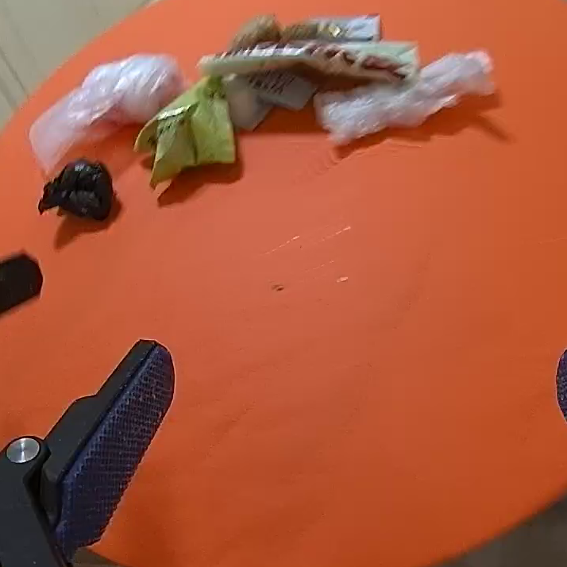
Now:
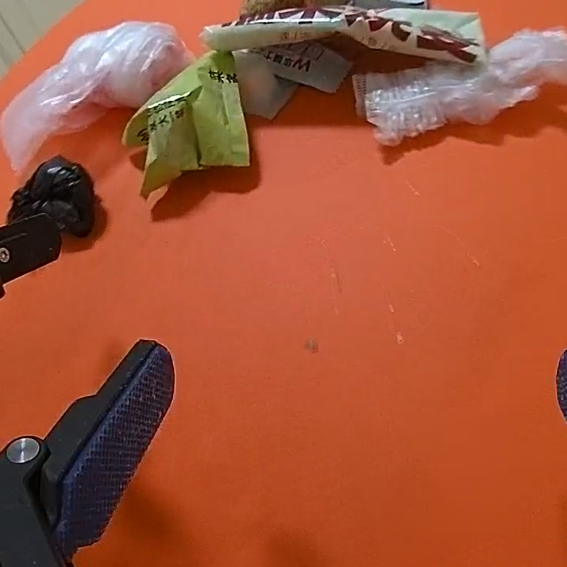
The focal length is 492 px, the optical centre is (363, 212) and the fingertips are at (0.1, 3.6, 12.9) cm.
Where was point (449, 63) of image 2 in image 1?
[387, 81]
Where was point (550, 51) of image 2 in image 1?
[466, 67]
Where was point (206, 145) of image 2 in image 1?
[201, 147]
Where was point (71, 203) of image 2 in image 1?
[94, 193]
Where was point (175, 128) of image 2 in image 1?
[178, 133]
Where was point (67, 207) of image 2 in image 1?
[90, 196]
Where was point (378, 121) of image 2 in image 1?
[332, 126]
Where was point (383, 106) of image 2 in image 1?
[336, 115]
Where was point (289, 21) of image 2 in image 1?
[265, 53]
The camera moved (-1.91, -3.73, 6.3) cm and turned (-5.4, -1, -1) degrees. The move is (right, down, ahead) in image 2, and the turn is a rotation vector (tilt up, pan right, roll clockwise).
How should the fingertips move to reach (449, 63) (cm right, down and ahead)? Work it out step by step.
Match in image 1: (387, 81)
Lens distortion: small
Without the rotation = (387, 81) rotated by (5.4, 1, 1) degrees = (399, 30)
Shift in x = 399 - 449 = -50 px
Pixels from centre = 399 - 363 = 36 px
Depth = (focal length * move right - pixels from centre * move ahead) / shift = (492 * (-1.91) - 36 * 6.3) / (-50) = (-939.72 - 226.8) / (-50) = -1166.52 / (-50) = 23.3 cm
Right of the camera ≈ 4.3 cm
Down from the camera ≈ -7.4 cm
From the fingertips = (right, down, depth) - fingertips = (4.3, -7.4, 23.3) - (0.1, 3.6, 12.9) = (4.2, -11.0, 10.4) cm
Between the fingers? no
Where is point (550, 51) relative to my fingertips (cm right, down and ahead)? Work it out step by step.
Match in image 1: (466, 67)
Lens distortion: too large to triangulate
Estimated depth ≈ 21.3 cm
Right of the camera ≈ 8.9 cm
Down from the camera ≈ -7.7 cm
From the fingertips = (right, down, depth) - fingertips = (8.9, -7.7, 21.3) - (0.1, 3.6, 12.9) = (8.8, -11.3, 8.4) cm
Between the fingers? no
